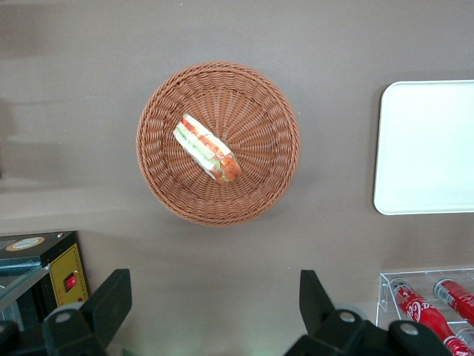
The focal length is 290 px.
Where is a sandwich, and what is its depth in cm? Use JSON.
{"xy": [207, 147], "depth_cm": 46.2}
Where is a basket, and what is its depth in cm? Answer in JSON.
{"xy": [160, 178], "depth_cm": 54.4}
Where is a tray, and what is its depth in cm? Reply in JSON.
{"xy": [429, 148], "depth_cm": 57.4}
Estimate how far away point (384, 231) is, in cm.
61.3
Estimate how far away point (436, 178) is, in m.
0.587
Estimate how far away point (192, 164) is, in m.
0.560
